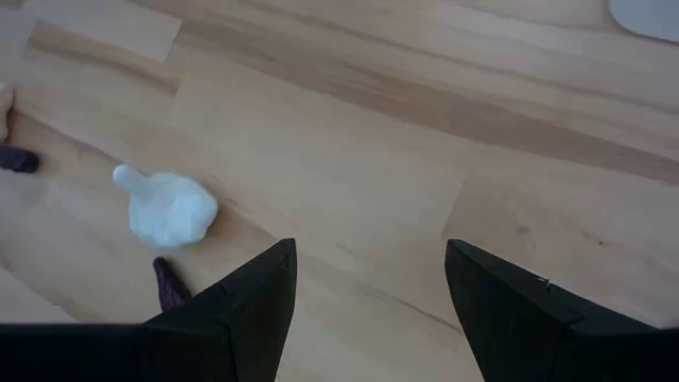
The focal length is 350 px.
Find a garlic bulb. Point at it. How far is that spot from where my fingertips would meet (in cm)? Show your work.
Where the fingertips would meet: pixel (376, 252), depth ≈ 10.9 cm
Garlic bulb: pixel (166, 207), depth ≈ 23.3 cm
Forward = object depth − fingertip depth = 23.3 − 10.9 = 12.4 cm
Right of the fingertips ≈ -13.0 cm
Down from the fingertips ≈ -0.9 cm
Straight-line distance = √(forward² + right² + down²) = √(12.4² + (-13.0)² + (-0.9)²) = 18.0 cm
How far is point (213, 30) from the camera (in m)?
0.290
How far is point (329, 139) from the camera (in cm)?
25.0
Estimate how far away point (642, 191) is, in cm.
19.6
